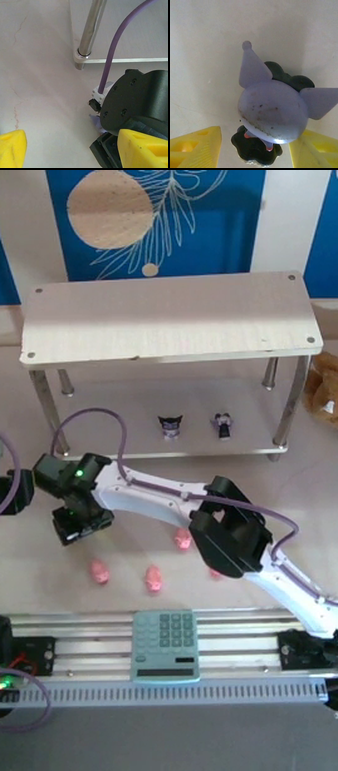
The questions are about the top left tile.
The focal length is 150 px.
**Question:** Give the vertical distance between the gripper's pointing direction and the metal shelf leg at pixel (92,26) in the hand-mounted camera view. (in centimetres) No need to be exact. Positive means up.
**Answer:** 5

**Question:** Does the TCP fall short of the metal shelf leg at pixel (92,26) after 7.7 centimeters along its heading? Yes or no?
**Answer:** Yes.

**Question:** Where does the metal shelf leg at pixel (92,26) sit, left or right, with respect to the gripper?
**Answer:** right

